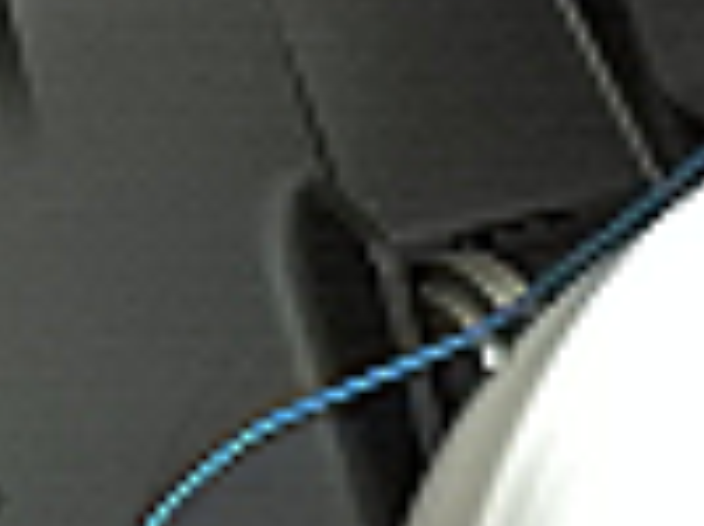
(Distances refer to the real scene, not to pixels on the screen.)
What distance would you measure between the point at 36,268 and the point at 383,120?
197 millimetres

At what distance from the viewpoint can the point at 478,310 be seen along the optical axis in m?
0.370

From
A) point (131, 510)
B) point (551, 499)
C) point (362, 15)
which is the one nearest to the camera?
point (551, 499)

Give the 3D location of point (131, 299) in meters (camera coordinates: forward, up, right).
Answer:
(0.402, -0.016, -0.095)

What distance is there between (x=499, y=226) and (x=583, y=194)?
5.3cm

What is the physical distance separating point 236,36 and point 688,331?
0.345 metres

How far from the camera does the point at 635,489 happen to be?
0.141m

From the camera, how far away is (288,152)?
43.9 cm

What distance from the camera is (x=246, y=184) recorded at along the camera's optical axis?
0.430 metres

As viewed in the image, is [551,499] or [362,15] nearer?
[551,499]

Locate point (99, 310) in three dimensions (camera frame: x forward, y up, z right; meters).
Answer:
(0.397, -0.020, -0.108)

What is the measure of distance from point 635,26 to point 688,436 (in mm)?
423

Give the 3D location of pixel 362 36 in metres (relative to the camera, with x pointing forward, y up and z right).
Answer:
(0.510, 0.120, 0.004)

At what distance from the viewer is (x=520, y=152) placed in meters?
0.514

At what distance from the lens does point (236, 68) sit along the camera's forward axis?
0.444 meters

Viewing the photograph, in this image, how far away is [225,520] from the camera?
1.274 feet

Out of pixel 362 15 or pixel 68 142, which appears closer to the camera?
pixel 68 142

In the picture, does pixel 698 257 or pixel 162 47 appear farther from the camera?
pixel 162 47

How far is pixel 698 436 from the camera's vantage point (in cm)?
14.2

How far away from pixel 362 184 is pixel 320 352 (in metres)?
0.103

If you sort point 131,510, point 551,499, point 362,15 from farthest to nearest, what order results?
point 362,15, point 131,510, point 551,499

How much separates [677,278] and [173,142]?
31.9 centimetres

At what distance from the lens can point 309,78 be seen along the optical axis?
0.493m
